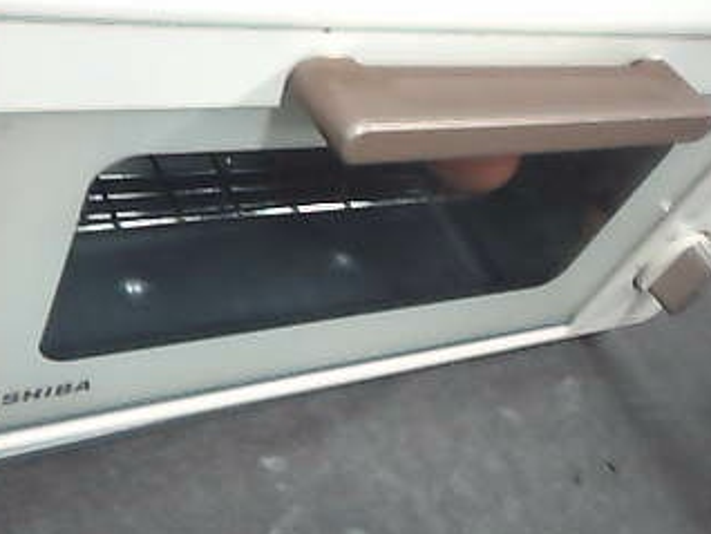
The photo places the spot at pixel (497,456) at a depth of 44.7 cm.
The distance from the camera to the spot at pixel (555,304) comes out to 45.5 cm.
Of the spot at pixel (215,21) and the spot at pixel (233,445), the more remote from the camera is the spot at pixel (233,445).
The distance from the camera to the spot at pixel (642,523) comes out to 45.6 cm.
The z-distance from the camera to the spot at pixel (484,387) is 47.3 cm.
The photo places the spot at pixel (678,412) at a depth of 52.0 cm.
